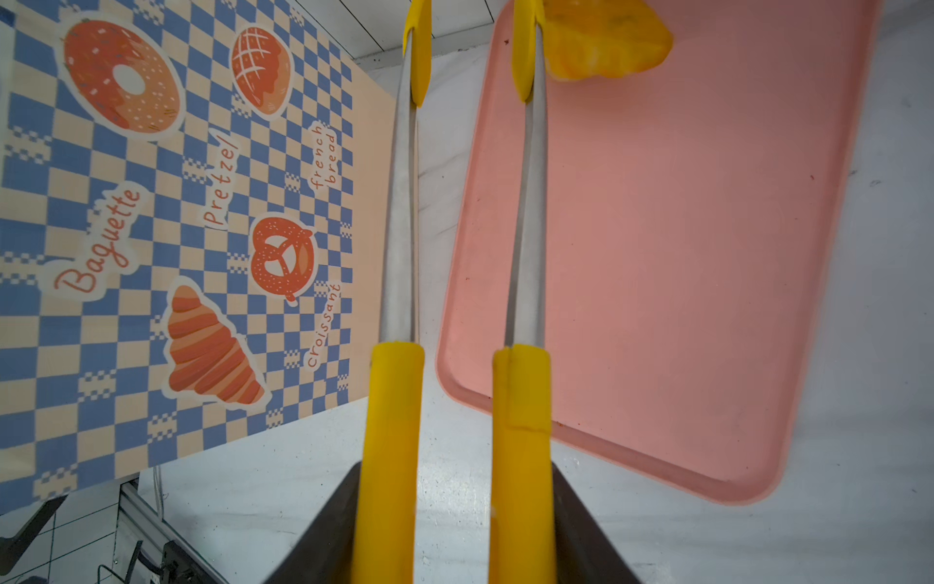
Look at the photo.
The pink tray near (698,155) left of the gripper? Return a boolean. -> False
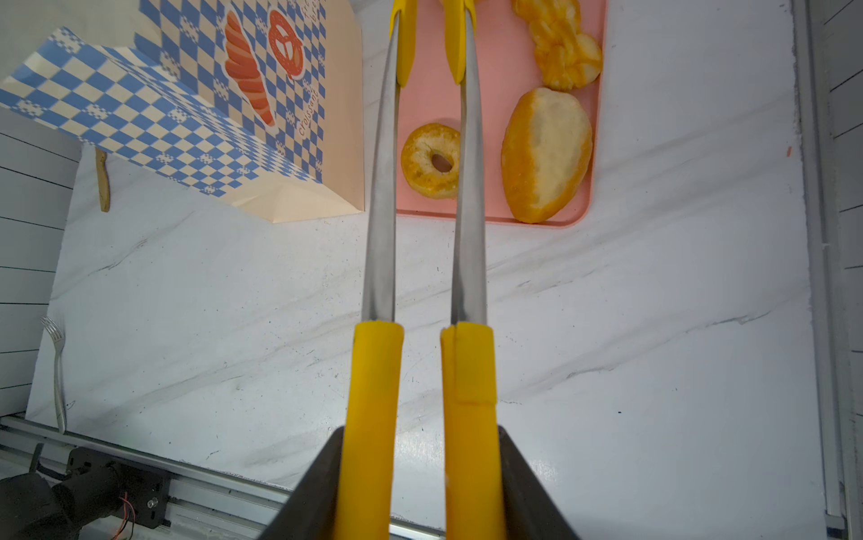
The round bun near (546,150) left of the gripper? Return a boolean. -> False
